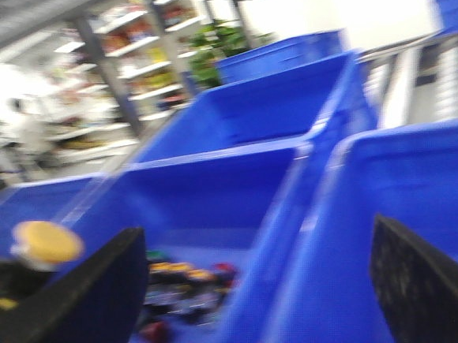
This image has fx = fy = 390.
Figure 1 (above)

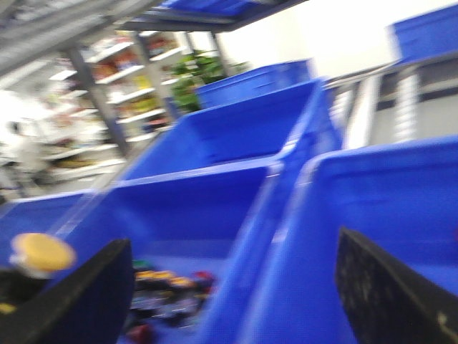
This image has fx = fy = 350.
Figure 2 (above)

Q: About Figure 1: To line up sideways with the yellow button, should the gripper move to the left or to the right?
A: left
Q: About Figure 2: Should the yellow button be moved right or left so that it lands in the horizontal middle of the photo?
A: right
